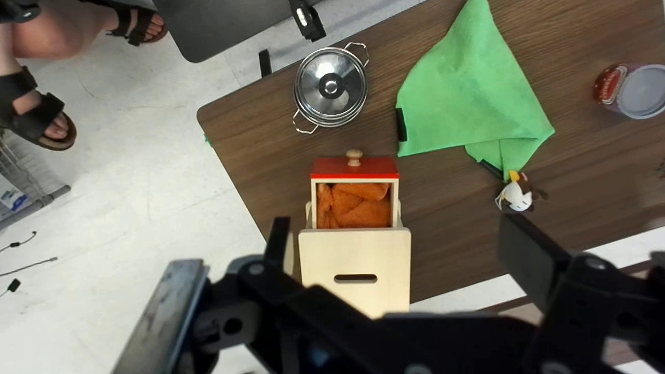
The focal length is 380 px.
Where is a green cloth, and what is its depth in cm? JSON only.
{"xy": [468, 98], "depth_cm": 50.3}
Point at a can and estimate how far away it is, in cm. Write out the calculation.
Pixel: (636, 91)
Opposite edges: (629, 64), (629, 117)
Size in the image = 117 - 64 = 53 px
True size ~ 6.5 cm
Distance from the camera = focal length * true size / size in the image = 380 * 6.5 / 53 = 46.6 cm
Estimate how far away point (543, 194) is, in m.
0.569
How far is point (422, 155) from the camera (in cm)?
56.8
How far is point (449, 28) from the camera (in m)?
0.499
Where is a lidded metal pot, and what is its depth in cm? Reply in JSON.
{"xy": [331, 88], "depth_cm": 52.4}
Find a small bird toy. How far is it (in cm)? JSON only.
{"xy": [516, 195], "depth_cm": 52.2}
